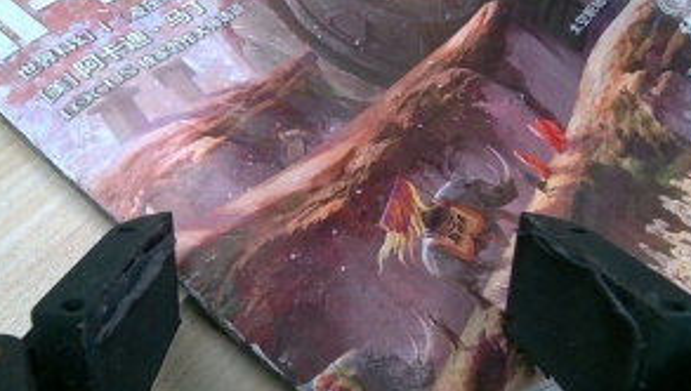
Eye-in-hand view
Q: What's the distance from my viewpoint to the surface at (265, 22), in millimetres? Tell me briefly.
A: Seen from the camera, the surface at (265, 22) lies at a depth of 151 mm.
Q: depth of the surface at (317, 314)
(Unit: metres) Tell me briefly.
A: The camera sees the surface at (317, 314) at a depth of 0.105 m.
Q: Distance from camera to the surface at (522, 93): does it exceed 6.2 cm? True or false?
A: true
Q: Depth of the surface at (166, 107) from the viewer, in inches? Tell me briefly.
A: The camera is separated from the surface at (166, 107) by 5.1 in.
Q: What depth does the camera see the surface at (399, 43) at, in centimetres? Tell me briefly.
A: The distance from the camera to the surface at (399, 43) is 15.3 cm.
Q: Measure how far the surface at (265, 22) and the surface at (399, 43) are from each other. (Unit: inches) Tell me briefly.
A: distance from the surface at (265, 22) to the surface at (399, 43) is roughly 1.6 in
